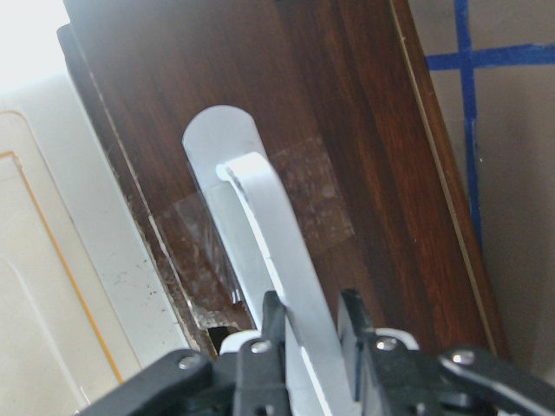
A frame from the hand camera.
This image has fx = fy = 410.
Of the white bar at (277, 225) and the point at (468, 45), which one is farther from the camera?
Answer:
The point at (468, 45)
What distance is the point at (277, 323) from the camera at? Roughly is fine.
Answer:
Roughly 125 mm
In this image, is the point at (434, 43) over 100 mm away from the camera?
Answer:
Yes
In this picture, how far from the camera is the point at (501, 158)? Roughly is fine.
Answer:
Roughly 240 mm
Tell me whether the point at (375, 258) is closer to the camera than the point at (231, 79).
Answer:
No
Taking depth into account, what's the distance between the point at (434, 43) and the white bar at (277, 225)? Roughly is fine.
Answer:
Roughly 182 mm
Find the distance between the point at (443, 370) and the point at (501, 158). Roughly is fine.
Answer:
Roughly 178 mm
